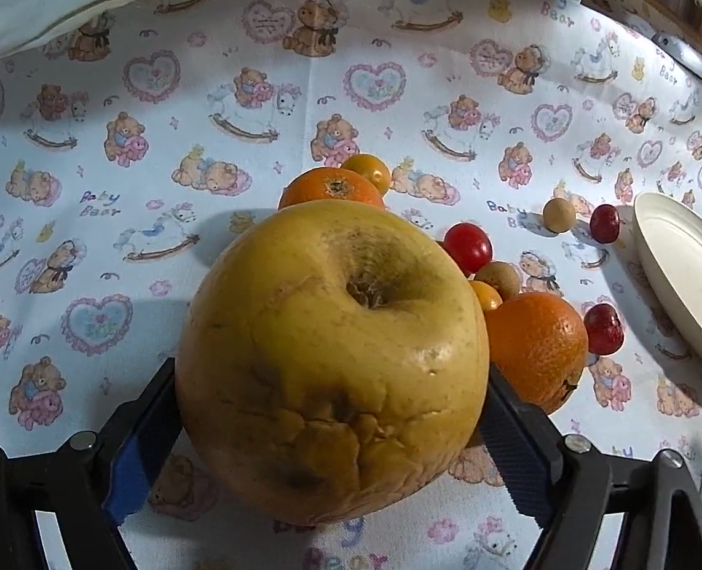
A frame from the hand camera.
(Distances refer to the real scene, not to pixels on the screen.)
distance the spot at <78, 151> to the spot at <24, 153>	45mm.
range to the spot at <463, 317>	83mm.
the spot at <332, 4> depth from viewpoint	157mm.
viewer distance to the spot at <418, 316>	79mm.
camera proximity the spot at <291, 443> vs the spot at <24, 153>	The spot at <291, 443>.
